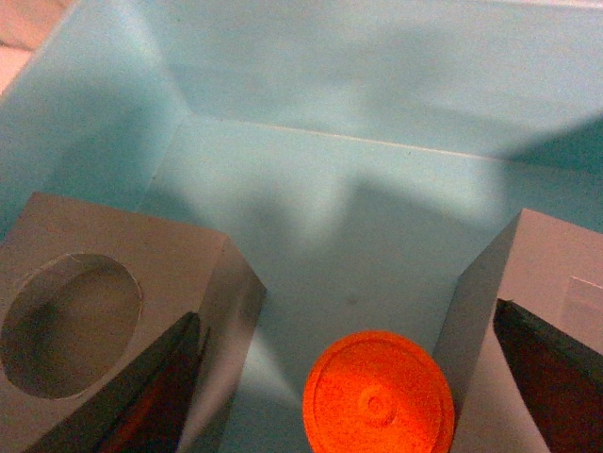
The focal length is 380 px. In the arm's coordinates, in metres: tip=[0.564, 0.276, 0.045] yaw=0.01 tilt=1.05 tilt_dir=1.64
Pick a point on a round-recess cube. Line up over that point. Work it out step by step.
Round-recess cube: pixel (86, 312)
Spot straight below the gripper: (333, 337)
Gap right in the picture ≈ -0.091 m
Gap up in the picture ≈ 0.011 m
Picture right, in the arm's axes = (cos(yaw), sin(yaw)) = (cos(0.01), sin(0.01)) = (1.000, 0.010)
Picture up, in the arm's axes = (-sin(yaw), cos(yaw)) = (-0.010, 1.000)
Move = gap right · picture right + gap up · picture up = -0.091 · (1.000, 0.010) + 0.011 · (-0.010, 1.000) = (-0.091, 0.010) m
Goal = tip + move = (0.564, 0.276) + (-0.091, 0.010) = (0.473, 0.286) m
Distance to move = √((-0.091)² + 0.010²) = 0.092 m
Already lined up (within 0.02 m)? 0.092 ≥ 0.02, so no
